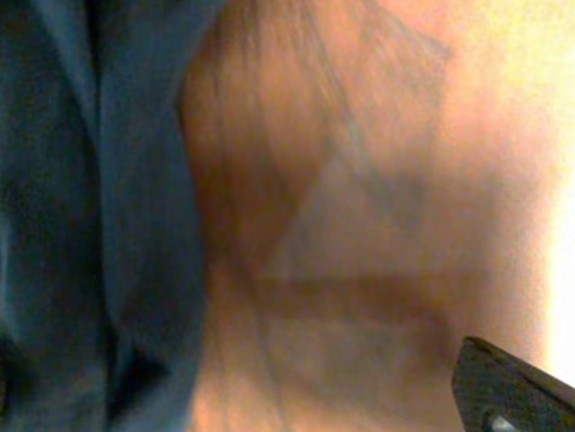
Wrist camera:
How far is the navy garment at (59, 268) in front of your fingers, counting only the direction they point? 30 millimeters
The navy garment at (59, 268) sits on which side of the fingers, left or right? Left
